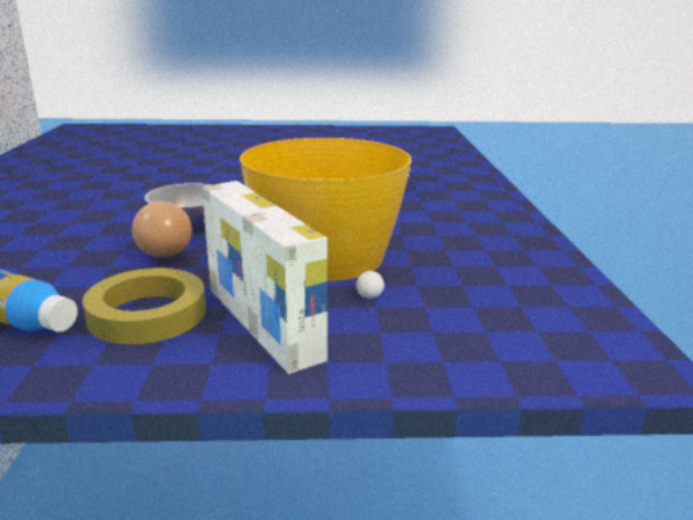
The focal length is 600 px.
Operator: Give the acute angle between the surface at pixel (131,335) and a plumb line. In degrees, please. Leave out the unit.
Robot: 0
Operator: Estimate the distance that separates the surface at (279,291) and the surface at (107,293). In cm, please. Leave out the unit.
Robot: 20.7
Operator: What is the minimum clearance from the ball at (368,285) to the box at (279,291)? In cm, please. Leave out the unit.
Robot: 8.6
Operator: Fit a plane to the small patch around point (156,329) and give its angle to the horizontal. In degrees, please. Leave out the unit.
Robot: 90
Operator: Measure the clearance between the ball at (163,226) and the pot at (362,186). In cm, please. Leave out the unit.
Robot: 7.8
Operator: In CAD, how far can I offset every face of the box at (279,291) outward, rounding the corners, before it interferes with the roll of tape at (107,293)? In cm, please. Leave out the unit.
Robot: 1.5
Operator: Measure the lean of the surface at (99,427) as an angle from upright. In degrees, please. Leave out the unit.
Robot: 0
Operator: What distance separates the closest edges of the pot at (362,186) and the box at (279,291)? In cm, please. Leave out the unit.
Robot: 2.2
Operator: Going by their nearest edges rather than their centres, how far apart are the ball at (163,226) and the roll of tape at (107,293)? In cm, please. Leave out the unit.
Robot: 5.5
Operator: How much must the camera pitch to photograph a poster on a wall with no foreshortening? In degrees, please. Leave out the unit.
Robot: 24
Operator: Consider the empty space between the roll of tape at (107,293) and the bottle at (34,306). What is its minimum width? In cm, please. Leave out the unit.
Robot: 0.6
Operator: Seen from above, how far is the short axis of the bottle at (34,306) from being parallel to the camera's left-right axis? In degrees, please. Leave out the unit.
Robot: 64
